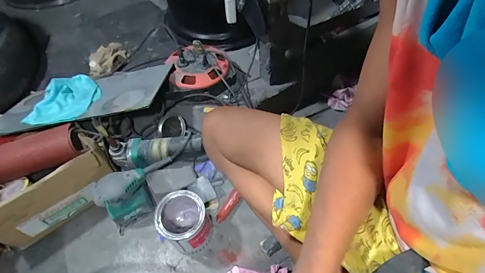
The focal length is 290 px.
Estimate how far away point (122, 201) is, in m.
0.666
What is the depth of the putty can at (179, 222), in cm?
66.5
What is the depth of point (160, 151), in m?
0.770
